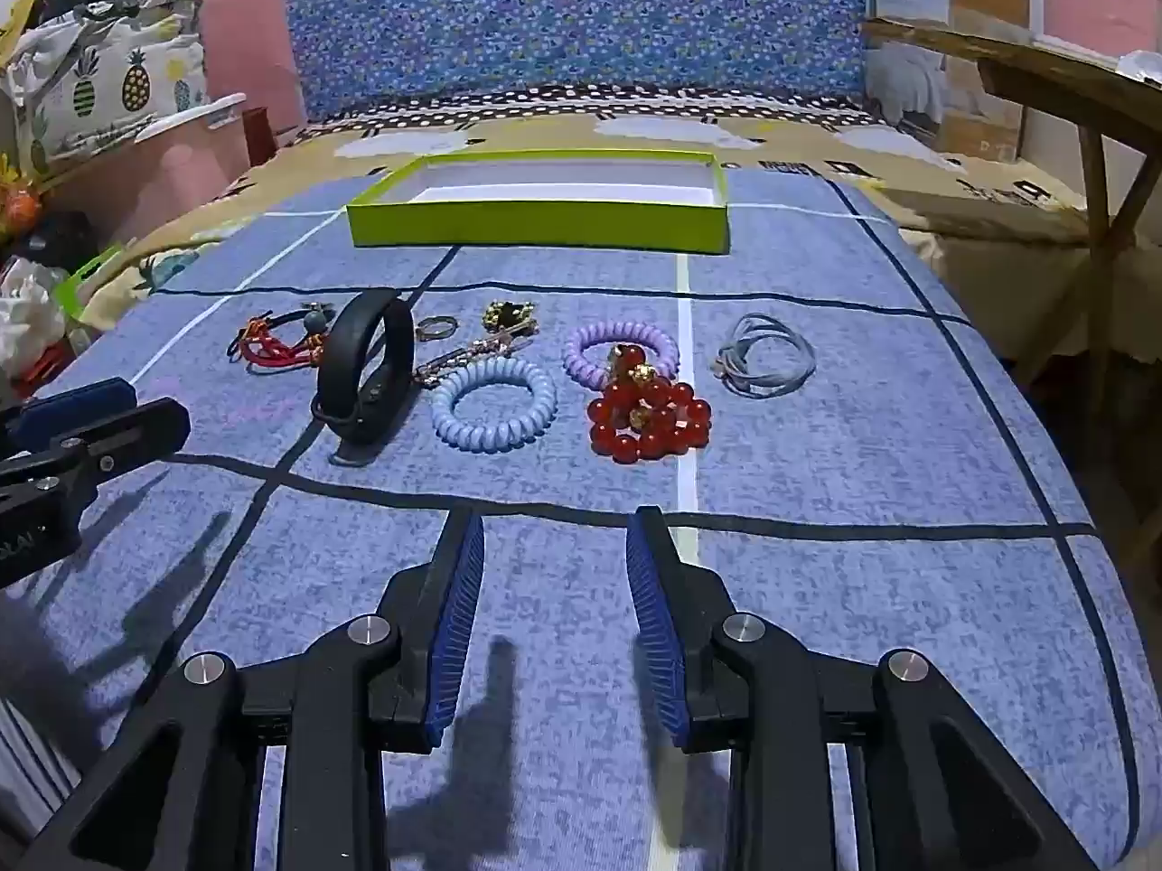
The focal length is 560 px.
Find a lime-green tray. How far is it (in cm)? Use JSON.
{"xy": [381, 216], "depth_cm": 38.9}
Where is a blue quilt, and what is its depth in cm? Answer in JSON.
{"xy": [898, 501], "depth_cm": 17.4}
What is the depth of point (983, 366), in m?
0.234
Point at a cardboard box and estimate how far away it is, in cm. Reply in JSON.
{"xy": [933, 98], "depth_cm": 94.5}
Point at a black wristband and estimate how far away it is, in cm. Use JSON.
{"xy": [356, 411], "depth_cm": 20.4}
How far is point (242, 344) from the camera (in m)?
0.272
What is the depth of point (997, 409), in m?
0.207
